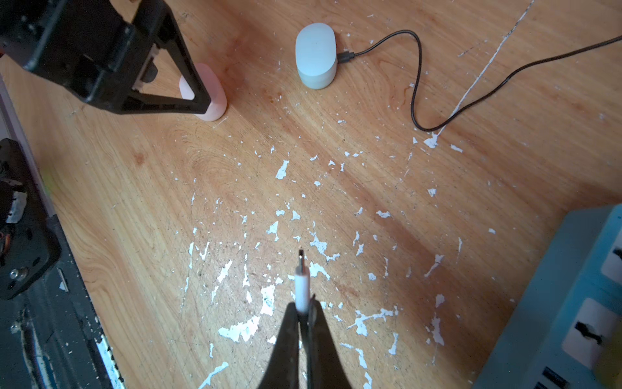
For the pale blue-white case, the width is 4.0 cm.
